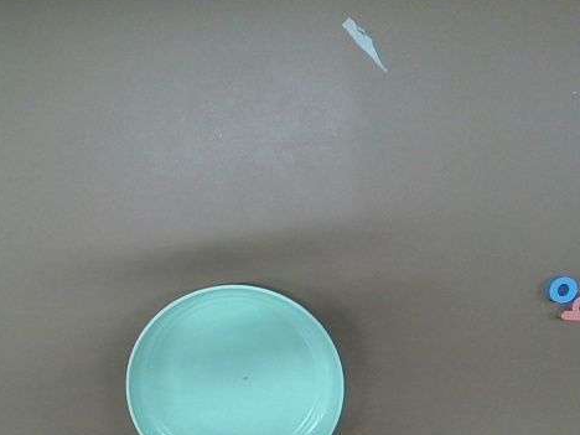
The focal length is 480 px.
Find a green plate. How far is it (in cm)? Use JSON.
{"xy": [234, 383], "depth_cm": 45.5}
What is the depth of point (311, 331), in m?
0.432
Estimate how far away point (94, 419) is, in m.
0.472
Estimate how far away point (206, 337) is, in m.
0.448
